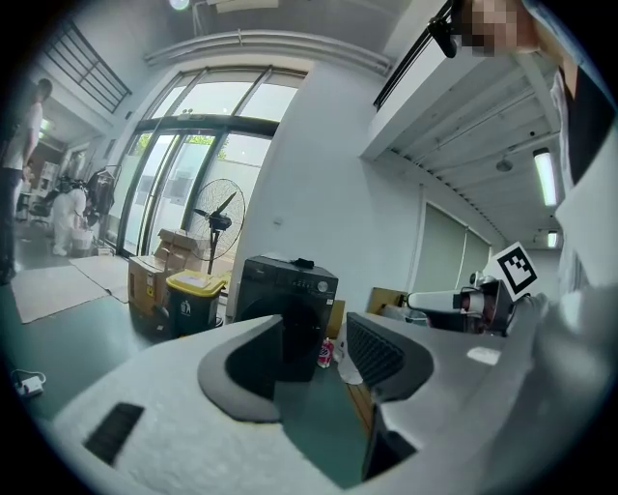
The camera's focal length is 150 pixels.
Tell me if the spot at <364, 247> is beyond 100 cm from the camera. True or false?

True.

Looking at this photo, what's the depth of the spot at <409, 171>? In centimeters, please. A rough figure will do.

181 cm.

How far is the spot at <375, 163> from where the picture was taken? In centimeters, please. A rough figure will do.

182 cm.

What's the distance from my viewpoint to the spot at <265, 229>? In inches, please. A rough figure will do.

63 in.

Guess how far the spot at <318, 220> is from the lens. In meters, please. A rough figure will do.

1.69 m.

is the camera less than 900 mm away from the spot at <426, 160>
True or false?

False.

